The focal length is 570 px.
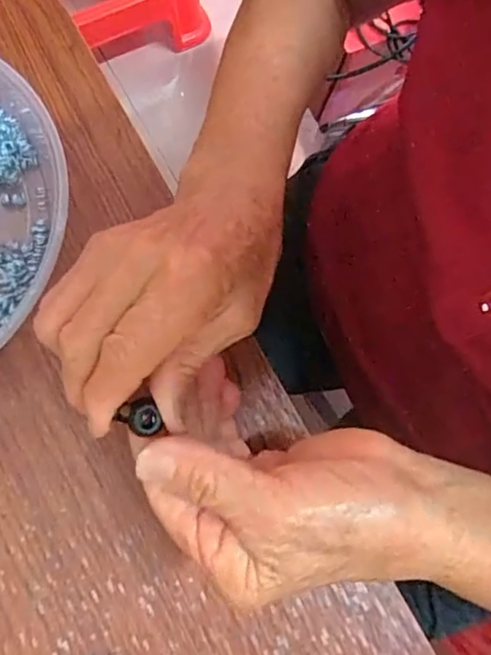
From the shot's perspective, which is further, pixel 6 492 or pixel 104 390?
pixel 6 492

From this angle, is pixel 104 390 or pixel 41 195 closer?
pixel 104 390

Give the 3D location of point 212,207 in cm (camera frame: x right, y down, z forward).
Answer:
(-1.5, -5.2, 23.9)

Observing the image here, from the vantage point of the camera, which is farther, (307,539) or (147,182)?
(147,182)

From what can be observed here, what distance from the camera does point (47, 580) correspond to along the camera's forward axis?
30.2cm

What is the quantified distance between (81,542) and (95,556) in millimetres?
10

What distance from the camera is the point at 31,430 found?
1.030ft

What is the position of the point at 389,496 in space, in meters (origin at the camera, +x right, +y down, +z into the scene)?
(0.052, 0.060, 0.227)

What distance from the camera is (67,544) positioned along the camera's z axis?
1.010 feet

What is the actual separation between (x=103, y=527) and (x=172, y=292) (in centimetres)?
16.6

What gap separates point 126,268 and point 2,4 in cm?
26.0

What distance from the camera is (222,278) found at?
0.213m

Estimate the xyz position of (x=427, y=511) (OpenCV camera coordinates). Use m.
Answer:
(0.066, 0.065, 0.229)

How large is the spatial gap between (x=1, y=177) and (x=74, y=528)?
0.656 feet

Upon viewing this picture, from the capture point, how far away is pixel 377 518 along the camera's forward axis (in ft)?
0.728

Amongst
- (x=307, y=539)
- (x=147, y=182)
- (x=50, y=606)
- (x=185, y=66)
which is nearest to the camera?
(x=307, y=539)

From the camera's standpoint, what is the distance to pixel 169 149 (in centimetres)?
113.9

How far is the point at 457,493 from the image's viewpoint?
247 mm

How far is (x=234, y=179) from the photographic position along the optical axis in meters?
0.251

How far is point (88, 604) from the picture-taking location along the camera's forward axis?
0.303m

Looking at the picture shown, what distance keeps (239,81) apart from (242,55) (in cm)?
2.1

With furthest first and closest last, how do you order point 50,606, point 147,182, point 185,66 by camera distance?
point 185,66 → point 147,182 → point 50,606

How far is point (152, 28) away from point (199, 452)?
0.918 metres
